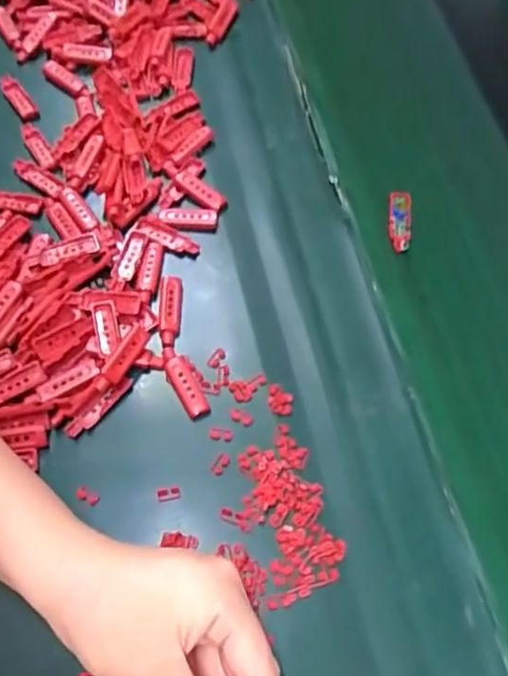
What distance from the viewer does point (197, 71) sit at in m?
0.570

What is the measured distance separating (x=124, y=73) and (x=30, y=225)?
0.178m

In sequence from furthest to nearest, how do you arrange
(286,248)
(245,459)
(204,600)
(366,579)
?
1. (286,248)
2. (245,459)
3. (366,579)
4. (204,600)

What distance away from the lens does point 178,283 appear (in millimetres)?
458

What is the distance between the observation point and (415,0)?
3.435 ft

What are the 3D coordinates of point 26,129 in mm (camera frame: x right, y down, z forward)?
(-197, -172, 529)

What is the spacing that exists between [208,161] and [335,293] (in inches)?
6.20

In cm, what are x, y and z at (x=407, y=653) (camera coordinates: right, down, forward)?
(8.7, 18.4, 33.3)

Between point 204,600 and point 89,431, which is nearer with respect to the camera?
point 204,600

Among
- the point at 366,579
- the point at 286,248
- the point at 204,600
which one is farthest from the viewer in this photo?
the point at 286,248

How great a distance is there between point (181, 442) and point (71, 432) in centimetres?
7.5

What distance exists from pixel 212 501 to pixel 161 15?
0.460 metres

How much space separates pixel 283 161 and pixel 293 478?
0.278 m

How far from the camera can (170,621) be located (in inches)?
9.00

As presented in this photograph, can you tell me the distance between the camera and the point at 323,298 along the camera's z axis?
473 millimetres

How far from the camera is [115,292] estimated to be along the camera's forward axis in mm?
447

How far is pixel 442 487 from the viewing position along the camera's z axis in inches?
15.57

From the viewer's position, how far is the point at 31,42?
58.6 centimetres

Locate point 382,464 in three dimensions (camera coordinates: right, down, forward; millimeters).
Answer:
(81, 86, 391)

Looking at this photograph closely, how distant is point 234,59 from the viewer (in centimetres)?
58.4

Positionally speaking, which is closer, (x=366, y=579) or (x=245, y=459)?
(x=366, y=579)

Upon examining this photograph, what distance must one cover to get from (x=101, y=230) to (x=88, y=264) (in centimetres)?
3.5

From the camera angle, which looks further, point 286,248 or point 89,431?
point 286,248
